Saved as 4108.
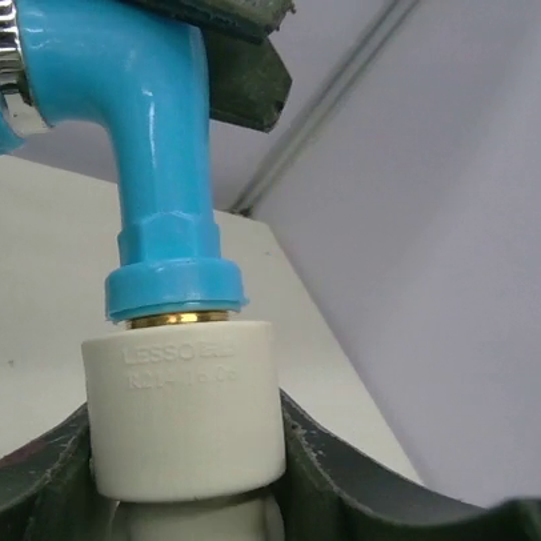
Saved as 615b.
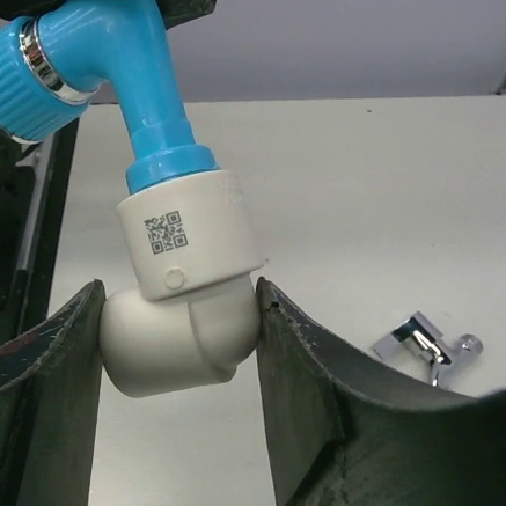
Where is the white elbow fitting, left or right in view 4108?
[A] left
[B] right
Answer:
A
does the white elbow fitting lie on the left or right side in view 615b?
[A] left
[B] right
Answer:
A
